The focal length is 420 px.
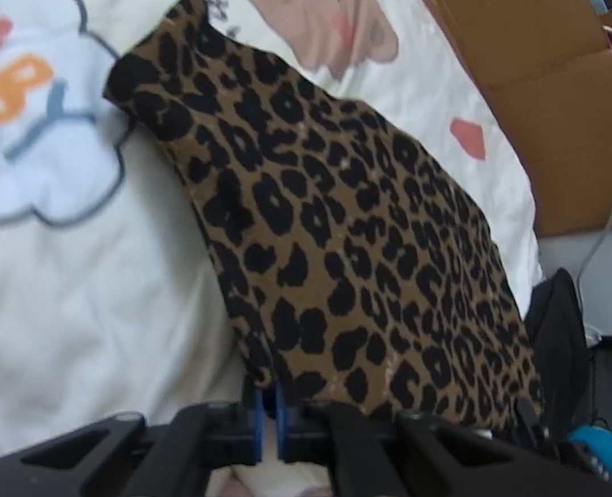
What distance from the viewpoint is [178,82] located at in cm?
19.3

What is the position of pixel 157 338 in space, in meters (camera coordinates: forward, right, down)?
(0.182, -0.068, 0.041)

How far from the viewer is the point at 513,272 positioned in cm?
47.1

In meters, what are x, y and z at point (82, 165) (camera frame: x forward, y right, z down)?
(0.172, -0.102, -0.041)

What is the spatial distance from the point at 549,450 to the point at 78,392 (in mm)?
308

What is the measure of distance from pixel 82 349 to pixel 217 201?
8.9 cm

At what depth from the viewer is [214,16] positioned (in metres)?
0.24

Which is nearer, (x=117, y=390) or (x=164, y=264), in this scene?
(x=117, y=390)

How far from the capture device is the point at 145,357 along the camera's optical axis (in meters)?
0.17

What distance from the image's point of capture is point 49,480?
2.15 inches

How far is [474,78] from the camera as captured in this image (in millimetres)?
544

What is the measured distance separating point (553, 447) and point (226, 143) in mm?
301

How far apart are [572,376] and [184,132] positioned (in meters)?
0.62

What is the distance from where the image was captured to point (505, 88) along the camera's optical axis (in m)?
0.52

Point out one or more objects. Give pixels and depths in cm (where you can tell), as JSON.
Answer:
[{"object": "cream bedspread", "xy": [2, 283], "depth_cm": 13.6}, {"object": "leopard-print garment", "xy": [342, 226]}]

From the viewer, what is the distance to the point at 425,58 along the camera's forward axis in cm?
41.6

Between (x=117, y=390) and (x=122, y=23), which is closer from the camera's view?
(x=117, y=390)

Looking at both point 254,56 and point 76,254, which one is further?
point 254,56
